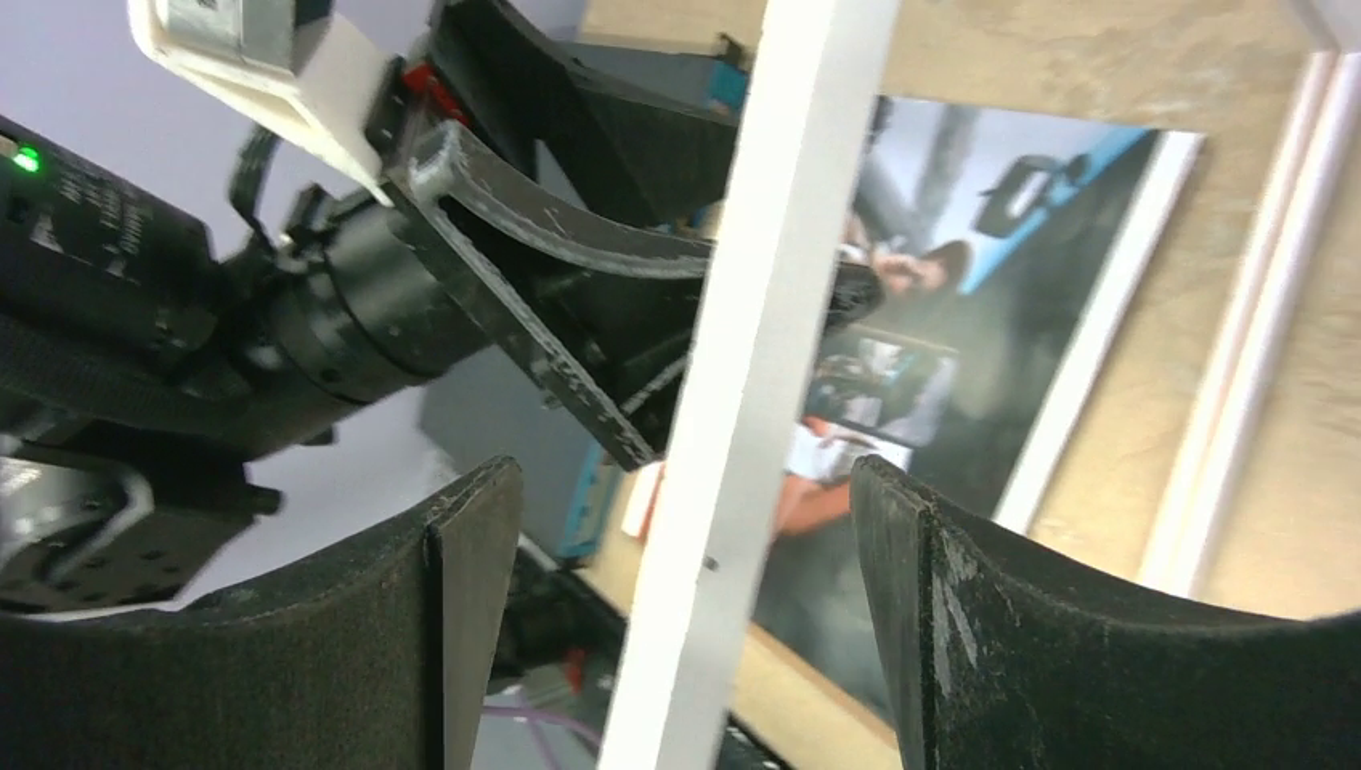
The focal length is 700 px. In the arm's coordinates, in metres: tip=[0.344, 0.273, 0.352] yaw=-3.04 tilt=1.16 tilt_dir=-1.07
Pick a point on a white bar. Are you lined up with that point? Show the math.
White bar: at (748, 268)
Going straight down, the gripper lands at: (1076, 470)
Gap right in the image ≈ 0.012 m, after correcting for the viewing angle (in raw pixels, the point is left of the landing spot)
Gap up in the image ≈ 0.043 m
Image right, in the arm's axes = (cos(yaw), sin(yaw)) = (cos(-3.04), sin(-3.04)) = (-0.995, -0.101)
Image up, in the arm's axes = (-sin(yaw), cos(yaw)) = (0.101, -0.995)
Move = gap right · image right + gap up · image up = 0.012 · (-0.995, -0.101) + 0.043 · (0.101, -0.995) = (-0.008, -0.044) m
Target = tip + move = (0.344, 0.273) + (-0.008, -0.044) = (0.336, 0.229) m
Length of the move = √((-0.008)² + (-0.044)²) = 0.045 m
Lined up (within 0.02 m)? 0.045 ≥ 0.02, so no
